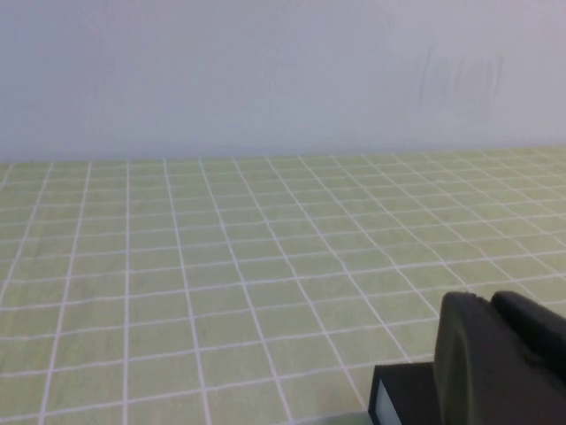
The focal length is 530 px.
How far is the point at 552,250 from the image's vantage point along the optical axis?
53.9 centimetres

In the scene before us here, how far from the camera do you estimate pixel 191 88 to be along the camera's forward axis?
2.338 ft

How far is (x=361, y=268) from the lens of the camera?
0.49 meters

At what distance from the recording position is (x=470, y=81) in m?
0.79

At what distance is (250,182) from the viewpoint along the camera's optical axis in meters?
0.68

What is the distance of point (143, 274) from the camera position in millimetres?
469

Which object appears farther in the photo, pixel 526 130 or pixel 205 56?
pixel 526 130

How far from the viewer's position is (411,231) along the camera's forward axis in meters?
0.57

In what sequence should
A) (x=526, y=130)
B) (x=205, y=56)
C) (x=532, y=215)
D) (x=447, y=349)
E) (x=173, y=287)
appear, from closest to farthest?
(x=447, y=349) < (x=173, y=287) < (x=532, y=215) < (x=205, y=56) < (x=526, y=130)

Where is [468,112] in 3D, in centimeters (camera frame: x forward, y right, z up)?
(81.5, 28.6, 16.4)

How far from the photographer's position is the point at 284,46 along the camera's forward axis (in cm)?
71.2

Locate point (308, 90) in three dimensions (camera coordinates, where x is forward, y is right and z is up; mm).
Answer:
(748, 40, 181)

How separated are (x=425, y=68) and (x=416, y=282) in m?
0.41

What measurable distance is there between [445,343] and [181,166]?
655 mm

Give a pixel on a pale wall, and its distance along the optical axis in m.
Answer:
[266, 71], 0.723 m

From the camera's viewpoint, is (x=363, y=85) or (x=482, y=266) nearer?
(x=482, y=266)

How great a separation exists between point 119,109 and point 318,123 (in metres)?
0.28

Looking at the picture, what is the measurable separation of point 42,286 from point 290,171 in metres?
0.37
